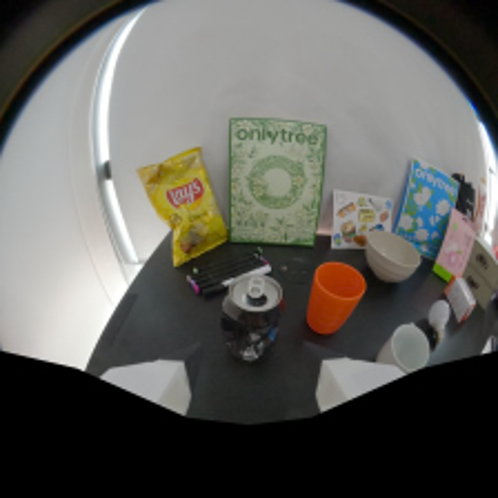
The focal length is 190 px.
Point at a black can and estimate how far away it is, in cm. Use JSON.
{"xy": [252, 321], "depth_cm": 17.6}
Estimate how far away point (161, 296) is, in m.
0.320
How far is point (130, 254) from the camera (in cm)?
58.2
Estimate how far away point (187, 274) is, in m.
0.374
